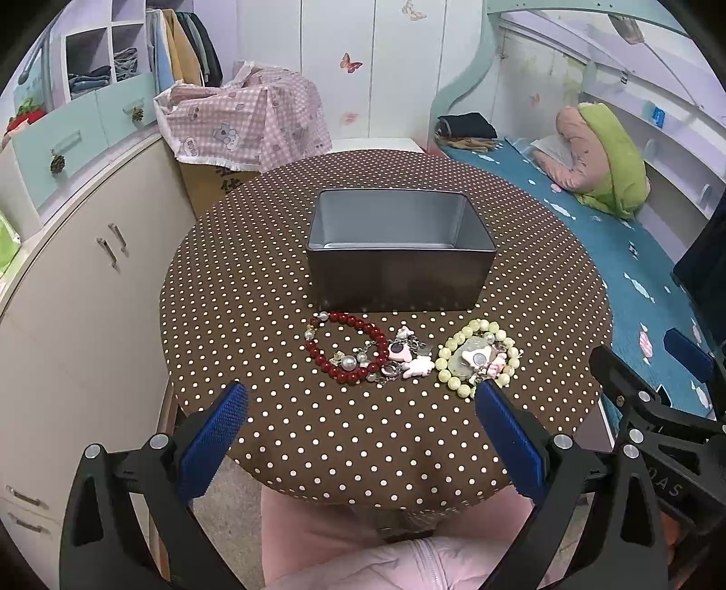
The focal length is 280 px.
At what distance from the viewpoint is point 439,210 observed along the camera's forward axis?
0.891 ft

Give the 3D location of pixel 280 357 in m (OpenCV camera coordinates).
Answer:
(-0.068, 0.043, 0.216)

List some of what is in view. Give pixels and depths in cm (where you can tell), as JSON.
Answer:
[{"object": "empty dark metal box", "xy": [399, 258], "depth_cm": 20.1}, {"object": "pale green bead bracelet", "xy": [477, 358]}, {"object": "checked-cloth-covered carton", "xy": [245, 118], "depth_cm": 75.3}, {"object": "round dotted table", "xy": [272, 282], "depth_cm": 27.1}, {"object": "red bead bracelet", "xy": [346, 351]}]

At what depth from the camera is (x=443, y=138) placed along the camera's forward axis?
54.38 inches

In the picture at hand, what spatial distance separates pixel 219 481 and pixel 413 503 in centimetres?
91.9

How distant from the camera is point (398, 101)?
1.38 meters

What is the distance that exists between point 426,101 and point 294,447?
1862 millimetres

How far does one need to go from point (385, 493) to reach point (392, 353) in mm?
104

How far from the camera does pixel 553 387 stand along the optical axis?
19.2cm

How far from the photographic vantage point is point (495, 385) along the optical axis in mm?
100

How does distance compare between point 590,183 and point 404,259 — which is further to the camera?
point 590,183

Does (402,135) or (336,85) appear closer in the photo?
(336,85)

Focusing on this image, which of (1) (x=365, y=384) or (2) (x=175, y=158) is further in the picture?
(2) (x=175, y=158)

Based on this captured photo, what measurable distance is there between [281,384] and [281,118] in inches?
40.02

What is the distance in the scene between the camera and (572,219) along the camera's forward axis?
0.94 meters

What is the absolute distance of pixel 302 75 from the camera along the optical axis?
119.0 centimetres

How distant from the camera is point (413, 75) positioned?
4.067ft

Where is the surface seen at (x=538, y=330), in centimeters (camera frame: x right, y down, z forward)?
(16.7, 2.5, 23.2)
